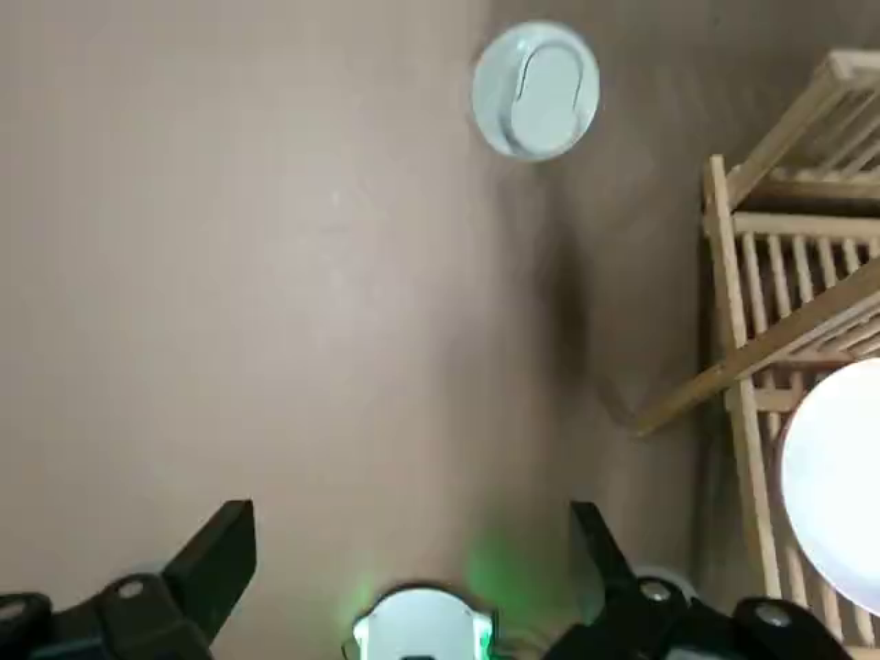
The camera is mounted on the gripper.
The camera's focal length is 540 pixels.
I need the approach-axis distance from the fingertips to the round pale plate at pixel [829, 470].
Answer: 23.4 centimeters
Is the round pale plate at pixel [829, 470] further left than the gripper is?
Answer: No
